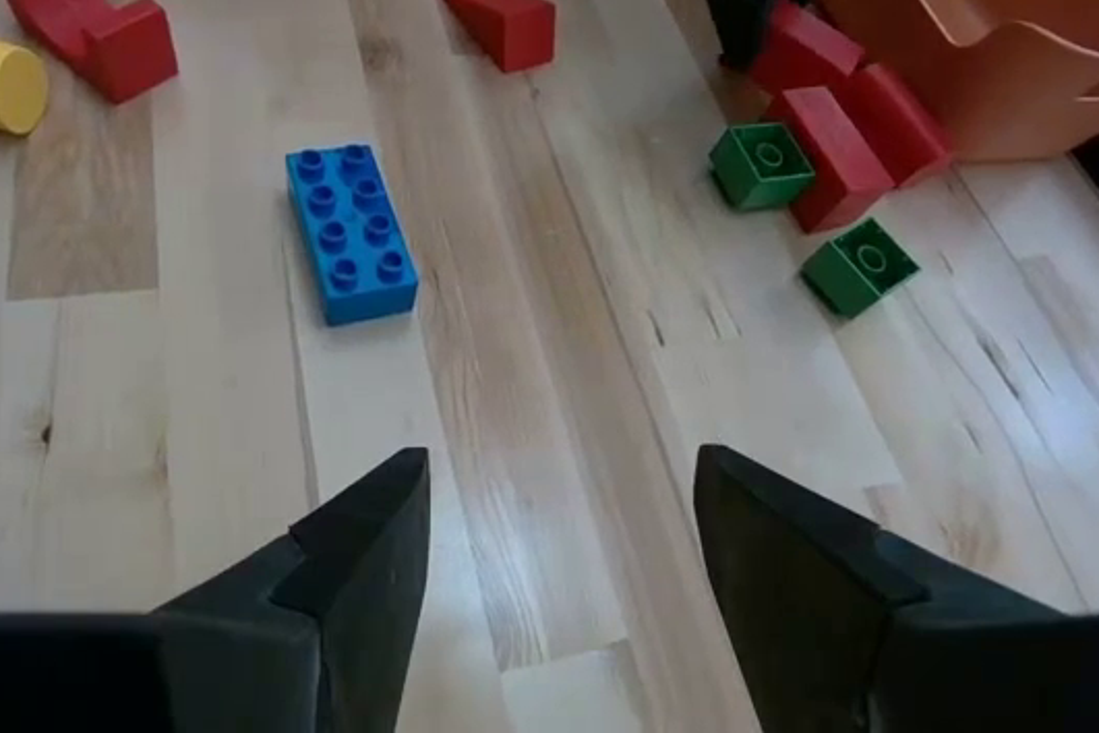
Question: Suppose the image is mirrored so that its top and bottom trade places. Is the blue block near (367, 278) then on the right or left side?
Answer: left

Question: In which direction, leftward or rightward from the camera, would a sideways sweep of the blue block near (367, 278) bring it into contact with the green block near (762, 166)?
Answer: rightward

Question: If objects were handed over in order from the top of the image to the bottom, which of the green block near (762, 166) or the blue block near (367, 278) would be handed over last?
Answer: the blue block

